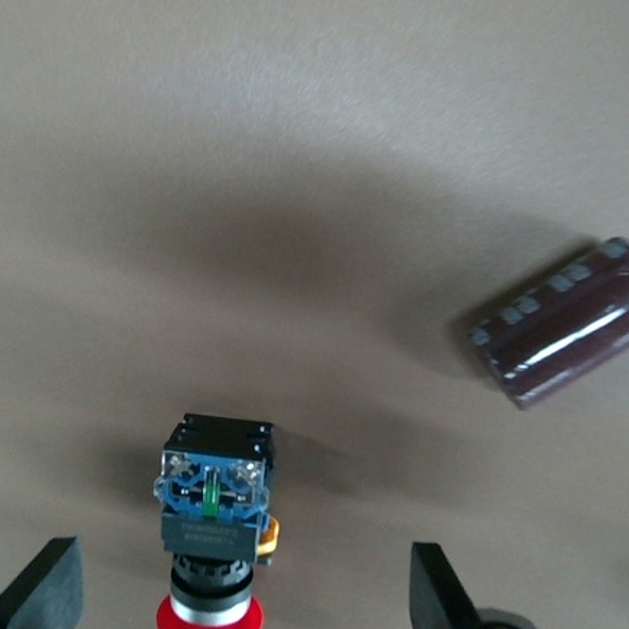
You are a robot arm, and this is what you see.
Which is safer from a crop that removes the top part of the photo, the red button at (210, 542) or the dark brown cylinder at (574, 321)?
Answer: the red button
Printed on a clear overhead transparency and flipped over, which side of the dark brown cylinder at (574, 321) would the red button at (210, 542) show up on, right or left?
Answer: right
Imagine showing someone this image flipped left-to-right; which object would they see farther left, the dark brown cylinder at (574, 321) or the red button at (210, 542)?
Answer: the dark brown cylinder
